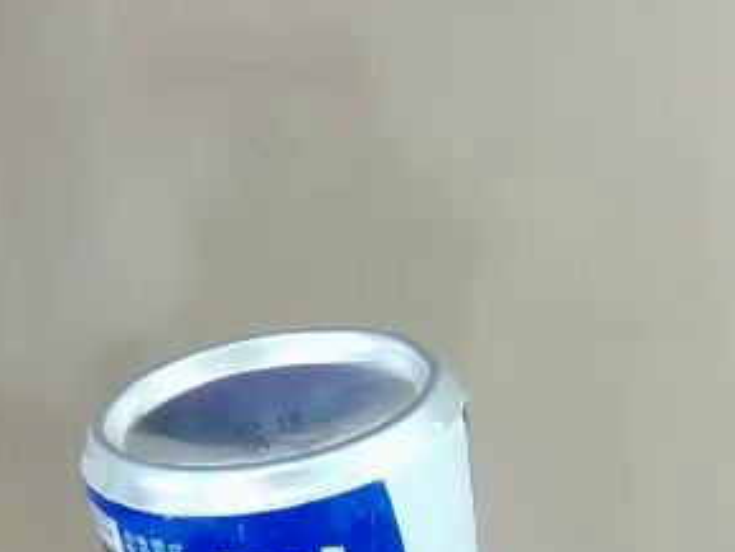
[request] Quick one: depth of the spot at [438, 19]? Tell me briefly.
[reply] From the viewpoint of this photo, the spot at [438, 19] is 37.3 cm away.
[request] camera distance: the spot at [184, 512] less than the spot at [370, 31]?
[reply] yes
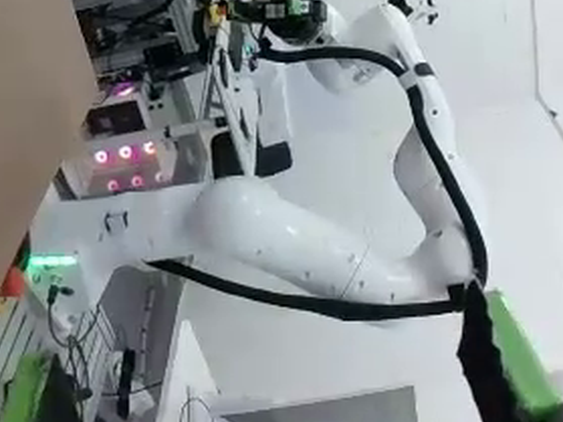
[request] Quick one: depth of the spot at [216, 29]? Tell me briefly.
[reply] From the viewpoint of this photo, the spot at [216, 29] is 278.8 cm away.
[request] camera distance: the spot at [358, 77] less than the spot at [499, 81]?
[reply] yes
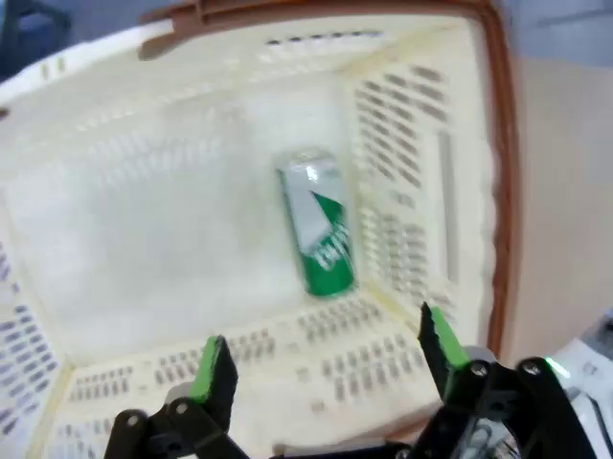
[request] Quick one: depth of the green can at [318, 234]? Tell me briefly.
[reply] From the viewpoint of this photo, the green can at [318, 234] is 32.4 cm away.
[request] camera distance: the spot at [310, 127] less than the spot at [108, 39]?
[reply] no
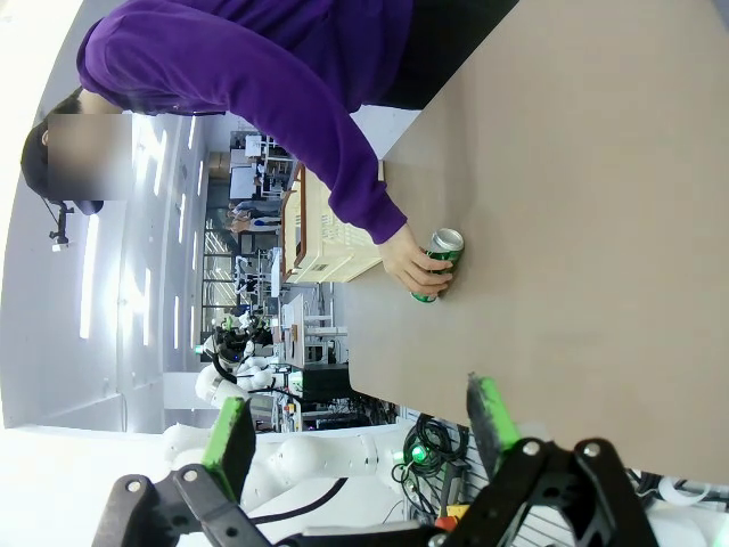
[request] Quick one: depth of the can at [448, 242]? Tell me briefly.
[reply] From the viewpoint of this photo, the can at [448, 242] is 67.1 cm away.
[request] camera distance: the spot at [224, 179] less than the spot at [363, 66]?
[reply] no
